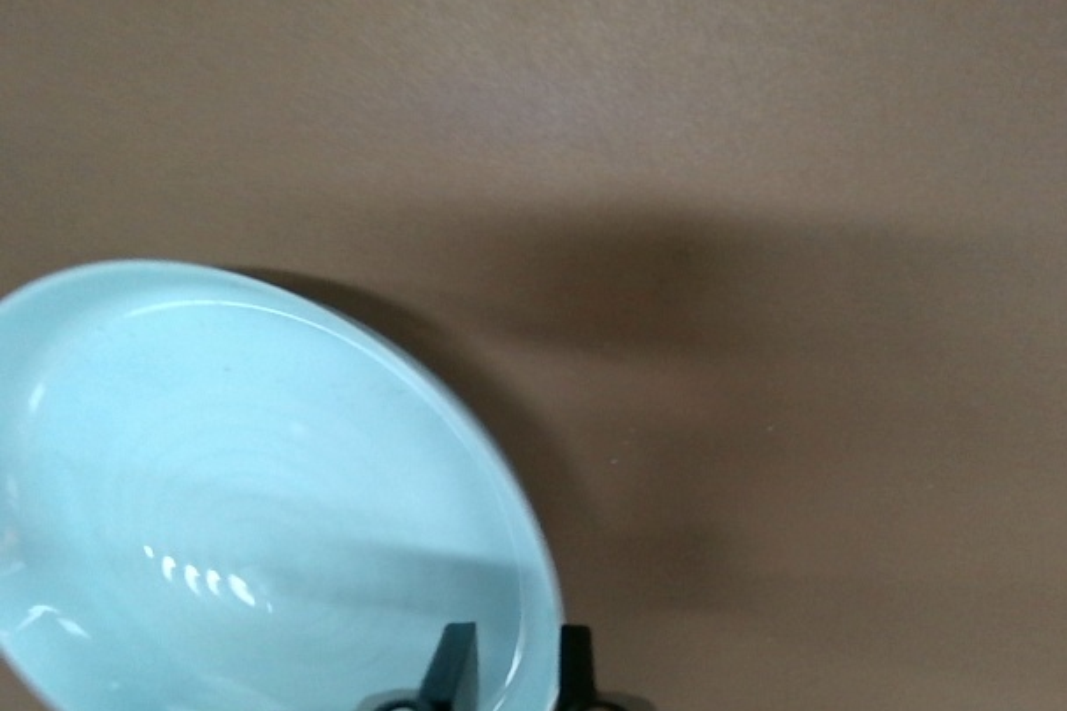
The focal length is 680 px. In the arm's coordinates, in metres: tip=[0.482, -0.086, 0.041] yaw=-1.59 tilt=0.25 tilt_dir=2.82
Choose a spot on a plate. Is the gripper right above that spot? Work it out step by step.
Plate: pixel (227, 509)
Where the gripper would land: (530, 621)
Offset right in the picture ≈ -0.086 m
Offset up in the picture ≈ 0.025 m
Picture right, in the arm's axes = (cos(yaw), sin(yaw)) = (cos(-1.59), sin(-1.59)) = (-0.019, -1.000)
Picture up, in the arm's axes = (-sin(yaw), cos(yaw)) = (1.000, -0.019)
Move = offset right × picture right + offset up × picture up = -0.086 × (-0.019, -1.000) + 0.025 × (1.000, -0.019) = (0.027, 0.086) m
Goal = tip + move = (0.482, -0.086) + (0.027, 0.086) = (0.509, 0.000) m
Length of the move = √(0.027² + 0.086²) = 0.090 m
Lined up (within 0.02 m)? 0.090 ≥ 0.02, so no
